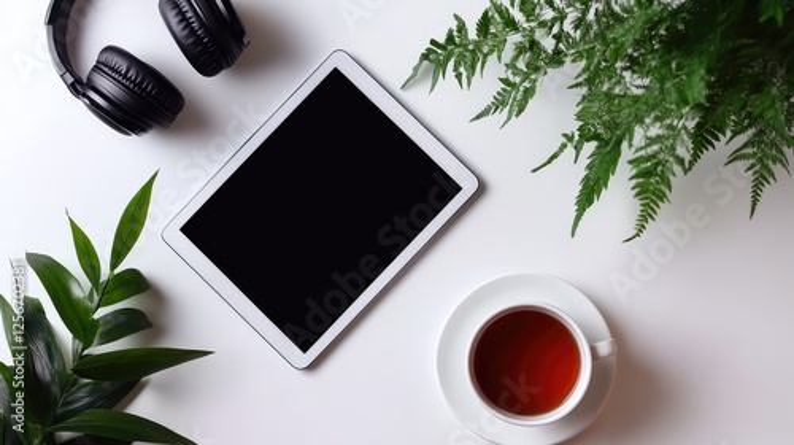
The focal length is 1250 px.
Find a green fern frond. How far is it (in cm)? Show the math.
Position in the image: (596, 178)
Endpoints: (570, 234), (615, 140)
Size in the image = √((615 − 570)² + (234 − 140)²) = 104 px
True size ≈ 8.4 cm
Distance = focal length × true size ÷ size in the image = 1250 × 8.4 ÷ 104 = 101.0 cm
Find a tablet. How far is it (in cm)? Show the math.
Position in the image: (321, 208)
Endpoints: (229, 304), (410, 116)
Size in the image = √((410 − 229)² + (304 − 116)²) = 261 px
True size ≈ 23.7 cm
Distance = focal length × true size ÷ size in the image = 1250 × 23.7 ÷ 261 = 113.5 cm
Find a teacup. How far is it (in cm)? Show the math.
Position in the image: (532, 363)
Endpoints: (469, 375), (613, 348)
Size in the image = √((613 − 469)² + (375 − 348)²) = 147 px
True size ≈ 12.8 cm
Distance = focal length × true size ÷ size in the image = 1250 × 12.8 ÷ 147 = 108.8 cm
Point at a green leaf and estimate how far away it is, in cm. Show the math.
Position in the image: (132, 363)
Endpoints: (72, 371), (210, 353)
Size in the image = √((210 − 72)² + (371 − 353)²) = 139 px
True size ≈ 12.4 cm
Distance = focal length × true size ÷ size in the image = 1250 × 12.4 ÷ 139 = 111.5 cm
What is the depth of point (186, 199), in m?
1.145
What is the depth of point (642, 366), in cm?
112.5
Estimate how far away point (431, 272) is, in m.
1.136
